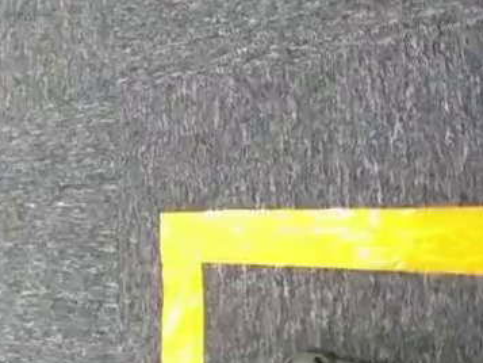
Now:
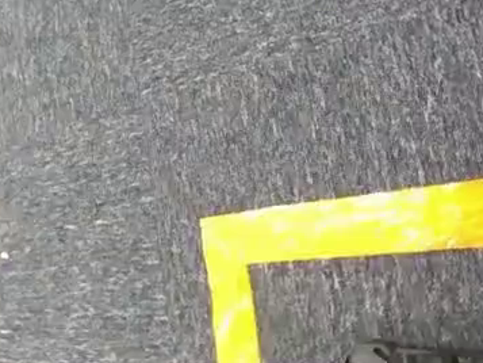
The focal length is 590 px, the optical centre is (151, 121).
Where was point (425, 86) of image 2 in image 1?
[394, 111]
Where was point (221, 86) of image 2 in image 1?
[197, 85]
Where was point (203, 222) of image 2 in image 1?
[163, 217]
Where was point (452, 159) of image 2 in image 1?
[411, 185]
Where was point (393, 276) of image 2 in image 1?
[340, 290]
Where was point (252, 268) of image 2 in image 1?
[206, 267]
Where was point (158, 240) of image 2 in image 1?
[117, 229]
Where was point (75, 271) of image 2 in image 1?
[30, 249]
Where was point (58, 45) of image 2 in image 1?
[38, 22]
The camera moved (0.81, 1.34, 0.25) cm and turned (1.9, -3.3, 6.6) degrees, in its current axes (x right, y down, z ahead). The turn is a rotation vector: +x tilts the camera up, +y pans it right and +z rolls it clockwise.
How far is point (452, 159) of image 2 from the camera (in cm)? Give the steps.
In image 1: (411, 185)
Lens distortion: small
Without the rotation = (411, 185) rotated by (-1.9, 3.3, -6.6) degrees = (461, 174)
Parallax in y = 174 - 159 = 15 px
Pixels from centre = 174 - 121 = 53 px
Depth = (focal length * move down - pixels from centre * move ahead) / parallax = (590 * 1.34 - 53 * 0.25) / 15 = (790.6 - 13.25) / 15 = 777.35 / 15 = 51.8 cm
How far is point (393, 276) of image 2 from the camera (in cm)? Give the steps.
In image 1: (340, 290)
Lens distortion: small
Without the rotation = (340, 290) rotated by (-1.9, 3.3, -6.6) degrees = (400, 290)
Parallax in y = 290 - 276 = 14 px
Pixels from centre = 290 - 121 = 169 px
Depth = (focal length * move down - pixels from centre * move ahead) / parallax = (590 * 1.34 - 169 * 0.25) / 14 = (790.6 - 42.25) / 14 = 748.35 / 14 = 53.5 cm
